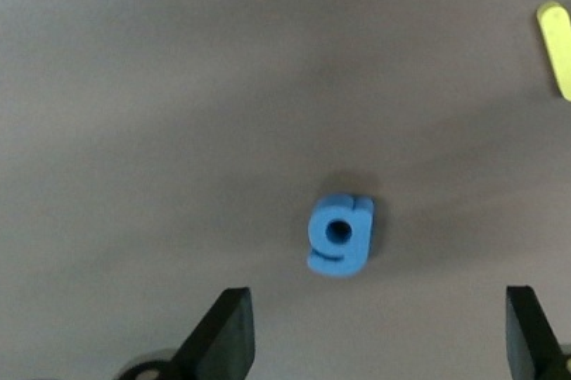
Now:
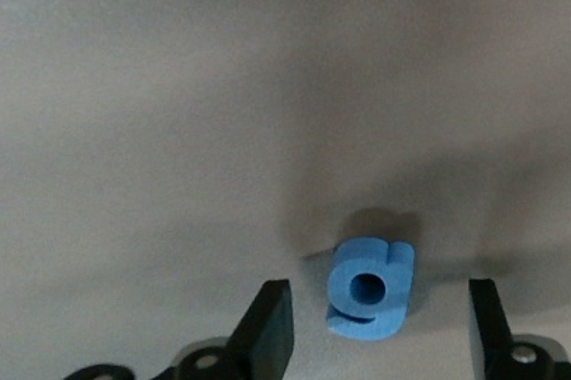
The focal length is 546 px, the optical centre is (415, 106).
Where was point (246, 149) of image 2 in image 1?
[247, 130]
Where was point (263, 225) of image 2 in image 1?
[259, 189]
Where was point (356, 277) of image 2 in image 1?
[330, 223]
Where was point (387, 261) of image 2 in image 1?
[353, 210]
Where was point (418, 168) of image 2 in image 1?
[374, 139]
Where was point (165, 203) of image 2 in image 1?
[183, 174]
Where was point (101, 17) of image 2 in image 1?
[142, 34]
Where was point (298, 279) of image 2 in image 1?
[286, 231]
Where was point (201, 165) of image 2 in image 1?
[213, 143]
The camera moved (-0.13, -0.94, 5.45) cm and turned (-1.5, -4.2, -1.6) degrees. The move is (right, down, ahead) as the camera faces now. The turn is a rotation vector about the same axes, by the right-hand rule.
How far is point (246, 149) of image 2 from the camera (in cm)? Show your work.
Same point in image 1: (247, 130)
Lens distortion: small
With the camera's turn undone = (247, 130) rotated by (1.5, 4.2, 1.6) degrees = (290, 111)
Parallax in x = 290 - 246 = 44 px
Pixels from centre = 290 - 415 = -125 px
Depth = (focal length × move right - pixels from centre × move ahead) / parallax = (546 × (-0.13) - (-125) × 5.45) / 44 = (-70.98 - (-681.25)) / 44 = 610.27 / 44 = 13.9 cm
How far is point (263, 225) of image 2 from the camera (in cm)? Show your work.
Same point in image 1: (259, 189)
Lens distortion: small
With the camera's turn undone = (259, 189) rotated by (1.5, 4.2, 1.6) degrees = (300, 169)
Parallax in y = 169 - 225 = -56 px
Pixels from centre = 169 - 106 = 63 px
Depth = (focal length × move down - pixels from centre × move ahead) / parallax = (546 × (-0.94) - 63 × 5.45) / (-56) = (-513.24 - 343.35) / (-56) = -856.59 / (-56) = 15.3 cm
